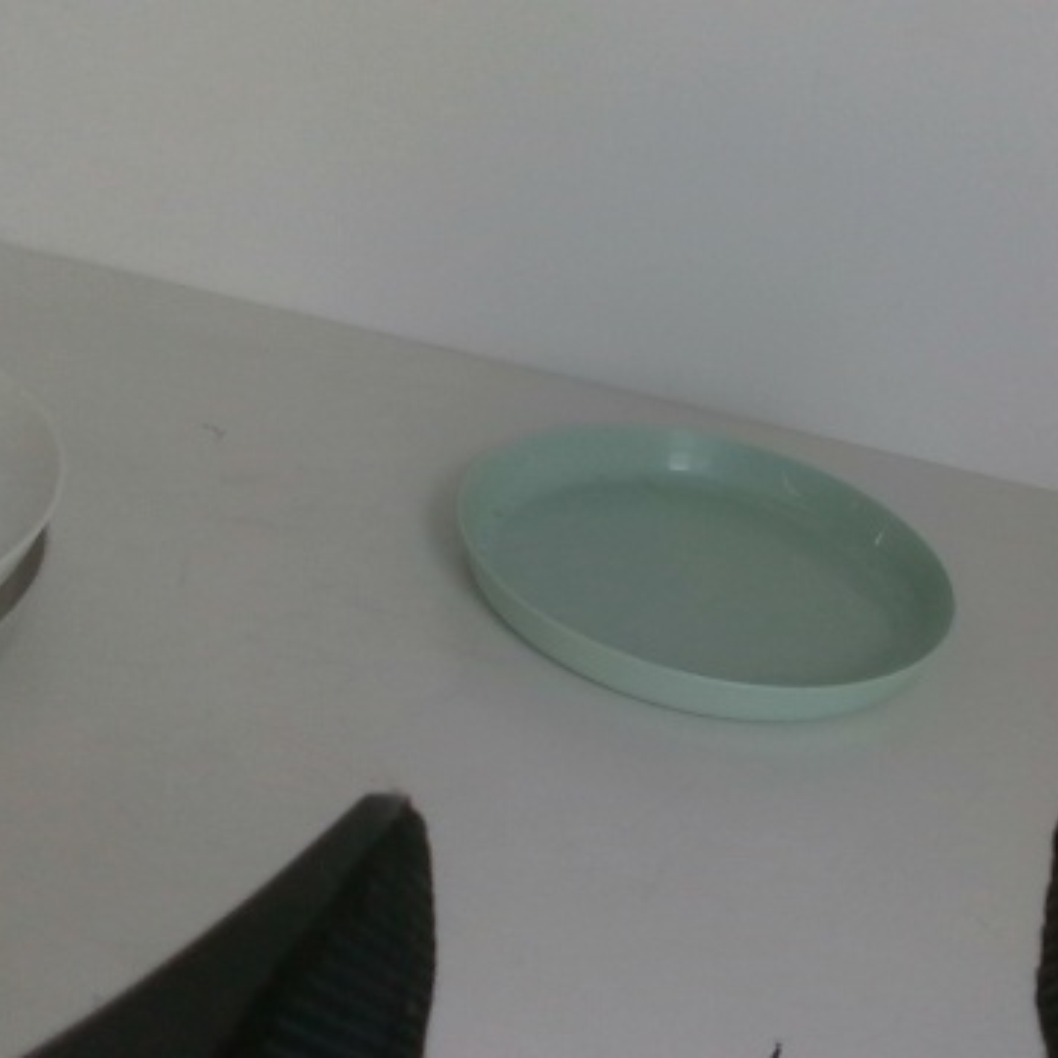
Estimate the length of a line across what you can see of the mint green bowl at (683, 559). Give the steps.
True span ≈ 18.1 cm
Edge pixels: (458, 507), (940, 639)
Span in the image = √((940 − 458)² + (639 − 507)²) = 500 px
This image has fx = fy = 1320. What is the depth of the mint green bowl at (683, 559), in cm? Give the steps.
Depth = focal length × true span ÷ span in the image = 1320 × 18.1 ÷ 500 = 47.8 cm
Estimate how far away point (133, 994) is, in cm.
8.1
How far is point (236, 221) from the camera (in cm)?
63.3
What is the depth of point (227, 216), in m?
0.63
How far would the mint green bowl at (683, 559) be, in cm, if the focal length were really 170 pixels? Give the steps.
Depth = focal length × true span ÷ span in the image = 170 × 18.1 ÷ 500 = 6.2 cm
